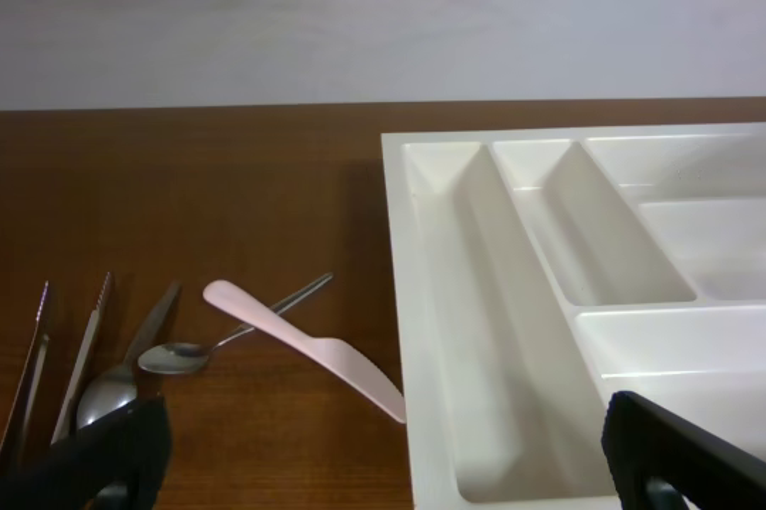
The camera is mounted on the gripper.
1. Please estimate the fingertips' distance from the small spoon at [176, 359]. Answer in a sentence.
The straight-line distance between the gripper tips and the small spoon at [176, 359] is 0.226m.
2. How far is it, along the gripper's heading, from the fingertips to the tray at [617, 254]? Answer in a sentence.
Looking down the gripper's axis, the fingertips are behind the tray by 0.233m.
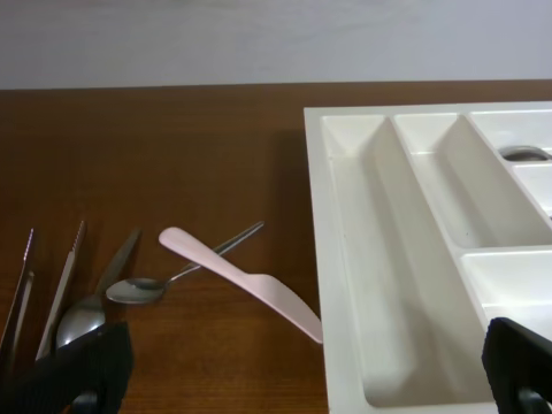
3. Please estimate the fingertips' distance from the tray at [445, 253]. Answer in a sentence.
The straight-line distance between the gripper tips and the tray is 0.191m.
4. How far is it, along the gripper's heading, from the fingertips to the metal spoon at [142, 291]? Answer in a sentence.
Looking down the gripper's axis, the fingertips are behind the metal spoon at [142, 291] by 0.153m.
